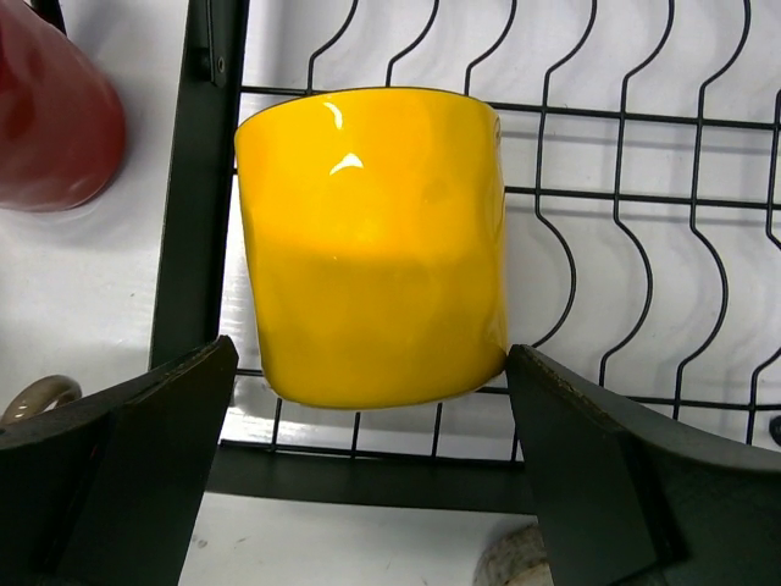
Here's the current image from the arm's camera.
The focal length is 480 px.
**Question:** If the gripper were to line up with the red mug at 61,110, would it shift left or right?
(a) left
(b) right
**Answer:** a

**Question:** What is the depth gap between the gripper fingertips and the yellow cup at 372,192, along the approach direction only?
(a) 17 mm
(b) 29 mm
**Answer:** a

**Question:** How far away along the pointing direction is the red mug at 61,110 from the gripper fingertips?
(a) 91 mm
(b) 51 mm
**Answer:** a

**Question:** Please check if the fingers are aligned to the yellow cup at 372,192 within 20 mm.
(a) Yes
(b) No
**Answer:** b

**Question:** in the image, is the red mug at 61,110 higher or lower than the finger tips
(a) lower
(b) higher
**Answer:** b

